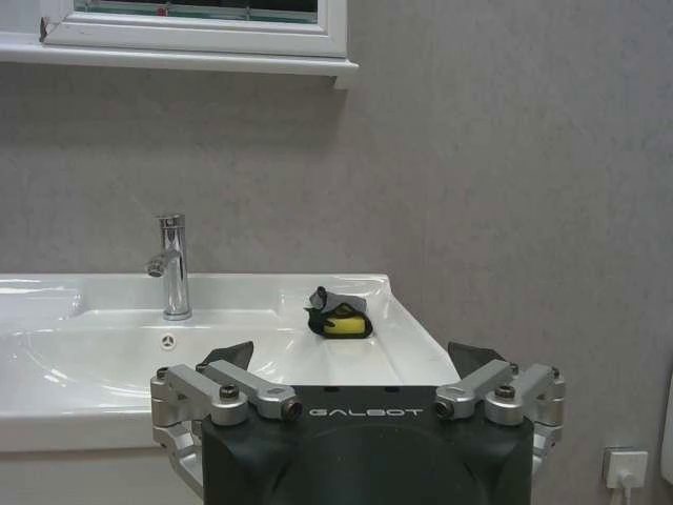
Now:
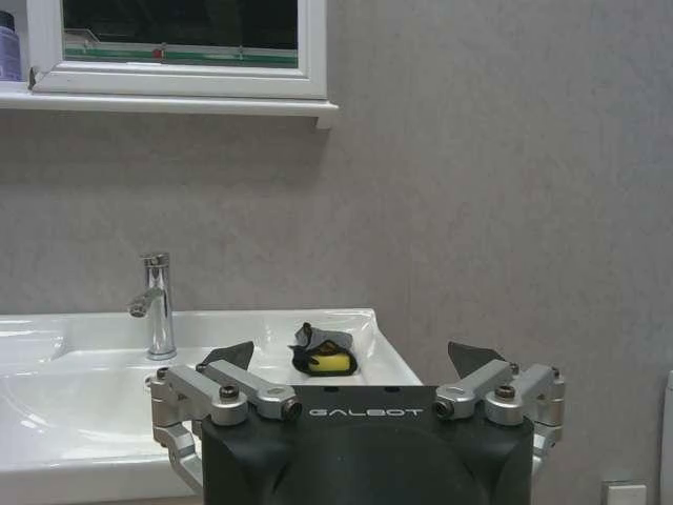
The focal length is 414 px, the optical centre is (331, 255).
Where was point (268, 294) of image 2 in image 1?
[282, 257]
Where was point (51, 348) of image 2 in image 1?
[68, 307]
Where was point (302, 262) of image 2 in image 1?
[316, 226]
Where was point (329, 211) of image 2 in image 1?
[345, 175]
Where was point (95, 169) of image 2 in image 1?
[108, 128]
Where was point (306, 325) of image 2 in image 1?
[320, 289]
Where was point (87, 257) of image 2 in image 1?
[102, 217]
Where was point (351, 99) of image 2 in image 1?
[370, 59]
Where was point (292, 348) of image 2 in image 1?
[308, 311]
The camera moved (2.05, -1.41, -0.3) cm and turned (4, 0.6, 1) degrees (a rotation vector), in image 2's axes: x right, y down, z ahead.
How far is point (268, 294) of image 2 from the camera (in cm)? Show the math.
Same point in image 1: (282, 257)
Lens distortion: small
Without the rotation = (282, 257) rotated by (-4, -0.6, -1) degrees = (278, 287)
Shift in x = 278 - 268 = 10 px
Pixels from centre = 278 - 331 = -53 px
Depth = (focal length × move right - pixels from centre × move ahead) / shift = (414 × 2.05 - (-53) × (-0.3)) / 10 = (848.7 - 15.9) / 10 = 832.8 / 10 = 83.3 cm
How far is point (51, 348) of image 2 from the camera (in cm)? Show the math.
Same point in image 1: (68, 307)
Lens distortion: small
Without the rotation = (68, 307) rotated by (-4, -0.6, -1) degrees = (60, 342)
Shift in x = 60 - 51 = 9 px, too small to triangulate
Depth ≈ 74.2 cm
